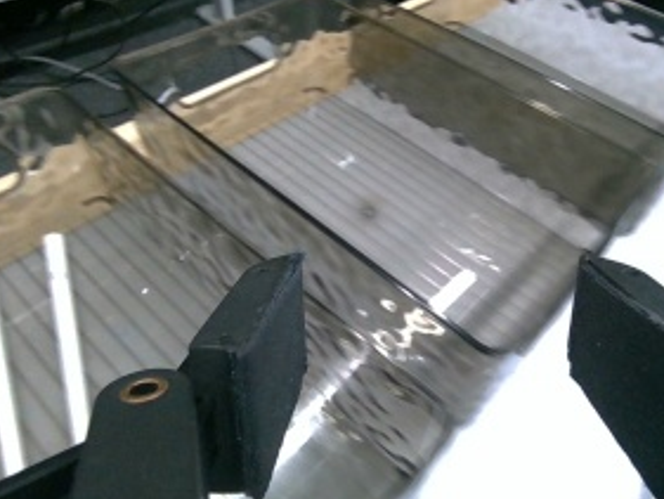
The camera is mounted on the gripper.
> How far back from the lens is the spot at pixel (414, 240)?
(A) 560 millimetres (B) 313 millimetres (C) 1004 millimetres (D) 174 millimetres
B
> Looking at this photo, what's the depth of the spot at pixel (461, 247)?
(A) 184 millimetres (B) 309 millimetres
B
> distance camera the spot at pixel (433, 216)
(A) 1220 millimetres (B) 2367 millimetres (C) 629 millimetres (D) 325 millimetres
D
